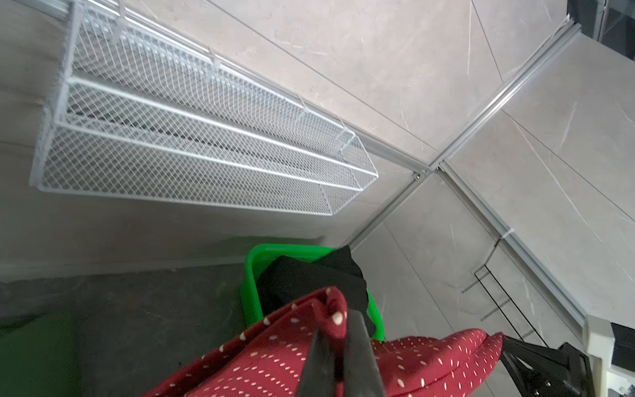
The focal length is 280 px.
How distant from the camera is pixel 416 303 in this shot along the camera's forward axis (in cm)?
89.8

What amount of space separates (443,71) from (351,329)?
624 mm

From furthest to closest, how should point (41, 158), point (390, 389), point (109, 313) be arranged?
1. point (109, 313)
2. point (41, 158)
3. point (390, 389)

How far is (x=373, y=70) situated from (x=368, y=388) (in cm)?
49.7

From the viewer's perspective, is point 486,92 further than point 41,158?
Yes

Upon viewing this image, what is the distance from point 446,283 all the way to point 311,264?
0.43 meters

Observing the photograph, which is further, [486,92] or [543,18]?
[486,92]

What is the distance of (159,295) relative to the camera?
1.878ft

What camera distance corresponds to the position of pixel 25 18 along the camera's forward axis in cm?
27.1

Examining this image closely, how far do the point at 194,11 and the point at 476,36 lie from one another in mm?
529

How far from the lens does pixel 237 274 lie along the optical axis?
708 millimetres

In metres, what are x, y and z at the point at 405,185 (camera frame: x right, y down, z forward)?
(0.300, -0.045, 0.919)

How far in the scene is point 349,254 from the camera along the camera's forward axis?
83.6 centimetres

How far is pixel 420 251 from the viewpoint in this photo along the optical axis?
0.90 m

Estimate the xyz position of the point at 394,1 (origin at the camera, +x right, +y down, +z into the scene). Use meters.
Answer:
(0.119, -0.283, 0.397)

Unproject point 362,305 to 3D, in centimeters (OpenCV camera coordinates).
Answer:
(12.0, 25.5, 74.0)

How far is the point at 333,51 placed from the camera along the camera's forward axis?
0.42 m

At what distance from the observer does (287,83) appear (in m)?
0.43

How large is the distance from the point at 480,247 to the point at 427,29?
0.59m

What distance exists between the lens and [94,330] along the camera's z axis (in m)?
0.48

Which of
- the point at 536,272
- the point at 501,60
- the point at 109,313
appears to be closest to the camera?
the point at 109,313

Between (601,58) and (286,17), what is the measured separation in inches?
31.15

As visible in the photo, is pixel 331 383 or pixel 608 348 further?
pixel 608 348
